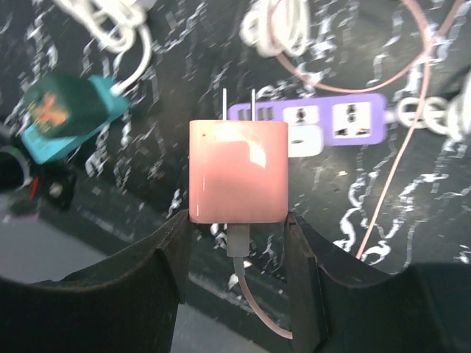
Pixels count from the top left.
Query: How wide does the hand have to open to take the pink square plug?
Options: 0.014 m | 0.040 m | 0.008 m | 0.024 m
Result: 0.040 m
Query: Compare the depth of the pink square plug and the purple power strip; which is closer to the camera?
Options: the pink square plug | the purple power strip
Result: the pink square plug
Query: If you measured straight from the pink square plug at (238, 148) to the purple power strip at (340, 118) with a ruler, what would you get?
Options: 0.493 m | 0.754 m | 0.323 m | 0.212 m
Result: 0.212 m
